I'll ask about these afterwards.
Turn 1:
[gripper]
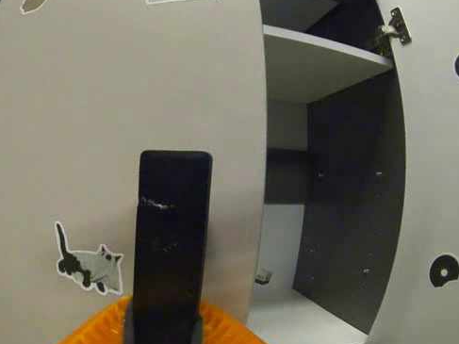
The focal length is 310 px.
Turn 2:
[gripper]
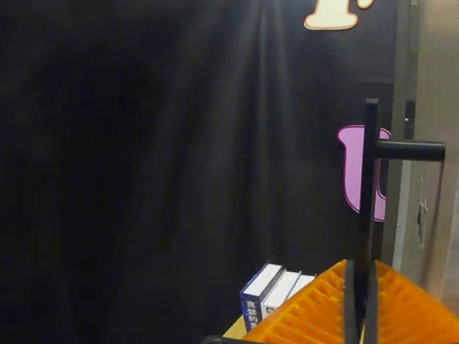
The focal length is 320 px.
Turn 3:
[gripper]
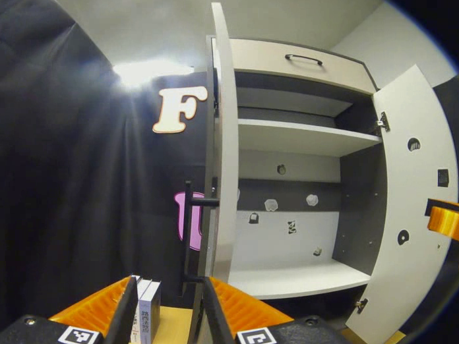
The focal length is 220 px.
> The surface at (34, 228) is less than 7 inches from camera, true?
No.
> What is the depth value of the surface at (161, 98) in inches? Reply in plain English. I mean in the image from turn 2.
It's roughly 26.0 inches from the lens.
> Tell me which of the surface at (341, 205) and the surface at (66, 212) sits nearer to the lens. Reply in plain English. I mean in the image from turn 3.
Going with the surface at (66, 212).
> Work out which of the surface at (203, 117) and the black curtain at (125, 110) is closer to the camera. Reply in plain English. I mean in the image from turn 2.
The black curtain at (125, 110) is closer to the camera.
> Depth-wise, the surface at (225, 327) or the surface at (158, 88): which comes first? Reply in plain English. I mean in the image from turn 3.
The surface at (225, 327) is the nearer one.
